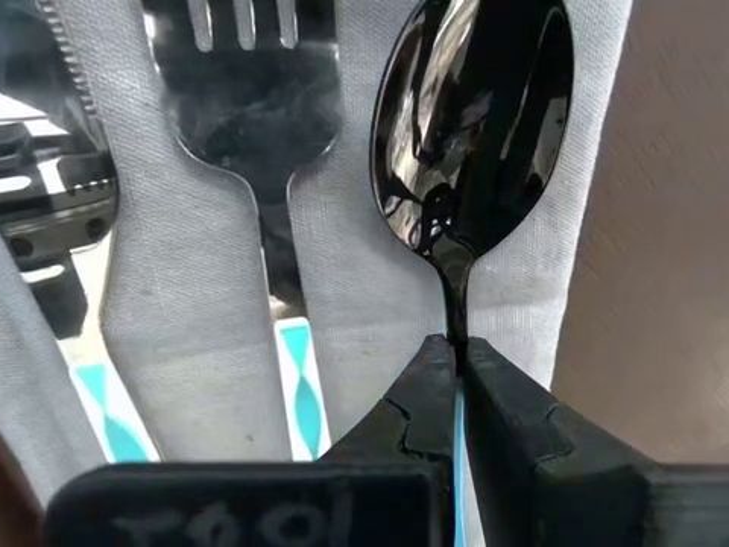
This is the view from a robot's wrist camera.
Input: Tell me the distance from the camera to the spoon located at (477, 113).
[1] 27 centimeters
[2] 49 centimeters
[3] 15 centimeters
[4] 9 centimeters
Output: 4
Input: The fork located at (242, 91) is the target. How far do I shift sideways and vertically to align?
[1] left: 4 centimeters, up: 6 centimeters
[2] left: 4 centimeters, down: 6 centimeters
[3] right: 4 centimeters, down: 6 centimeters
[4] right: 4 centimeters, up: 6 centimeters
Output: 1
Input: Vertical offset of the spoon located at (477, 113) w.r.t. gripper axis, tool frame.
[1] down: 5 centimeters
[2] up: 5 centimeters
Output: 2
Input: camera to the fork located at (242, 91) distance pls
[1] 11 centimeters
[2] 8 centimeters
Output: 2
